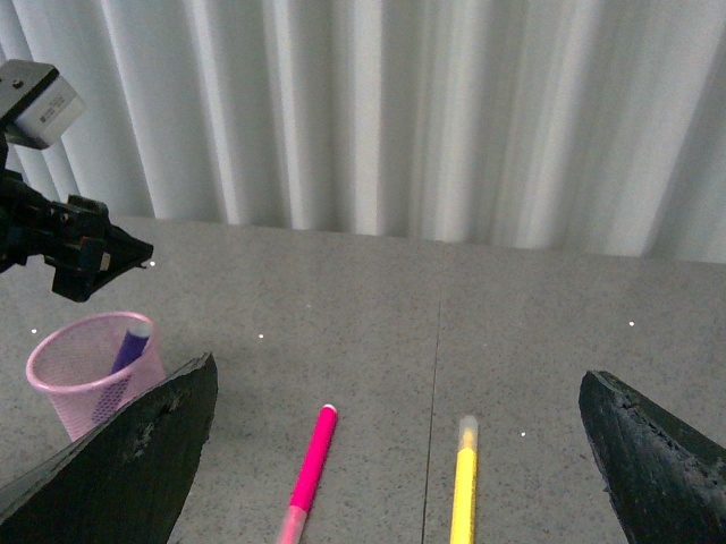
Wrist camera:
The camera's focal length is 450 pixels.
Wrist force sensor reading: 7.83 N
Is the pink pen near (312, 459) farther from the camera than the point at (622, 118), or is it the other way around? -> point at (622, 118)
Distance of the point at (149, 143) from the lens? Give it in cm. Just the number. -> 70.3
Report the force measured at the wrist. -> 7.83 N
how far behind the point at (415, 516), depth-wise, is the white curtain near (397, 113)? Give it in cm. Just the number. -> 31.1
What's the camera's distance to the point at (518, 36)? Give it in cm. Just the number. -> 57.0
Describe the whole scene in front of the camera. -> A pink marker and a yellow marker lie on a speckled grey surface, with a pink mesh cup holding a dark blue object to the left. A pale, pleated curtain hangs across the back. Part of a black robotic gripper shows at the left edge, and two dark fingers reach in from the bottom corners.
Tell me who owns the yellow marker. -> Can't tell from the photo.
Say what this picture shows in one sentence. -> Two markers and a pink mesh cup sit on a grey speckled surface in front of a pale curtain, with black robot gripper parts in view.
